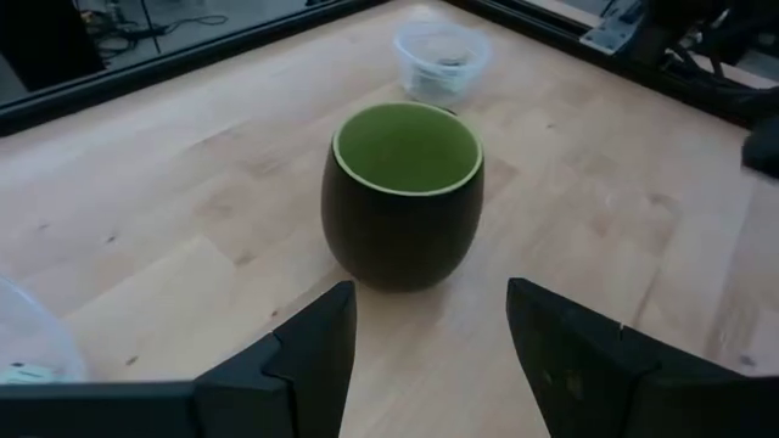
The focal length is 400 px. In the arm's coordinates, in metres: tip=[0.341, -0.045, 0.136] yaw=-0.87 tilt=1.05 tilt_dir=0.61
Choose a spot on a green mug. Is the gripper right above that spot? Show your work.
Green mug: at (404, 168)
Spot straight below the gripper: (371, 423)
Gap right in the picture ≈ 0.011 m
Gap up in the picture ≈ 0.145 m
Picture right, in the arm's axes = (cos(yaw), sin(yaw)) = (cos(-0.87), sin(-0.87)) = (0.645, -0.764)
Picture up, in the arm's axes = (-sin(yaw), cos(yaw)) = (0.764, 0.645)
Move = gap right * picture right + gap up * picture up = 0.011 * (0.645, -0.764) + 0.145 * (0.764, 0.645) = (0.118, 0.085) m
Goal = tip + move = (0.341, -0.045) + (0.118, 0.085) = (0.459, 0.040) m
Distance to move = sqrt(0.118^2 + 0.085^2) = 0.145 m
Lined up (within 0.02 m)? 0.145 >= 0.02, so no
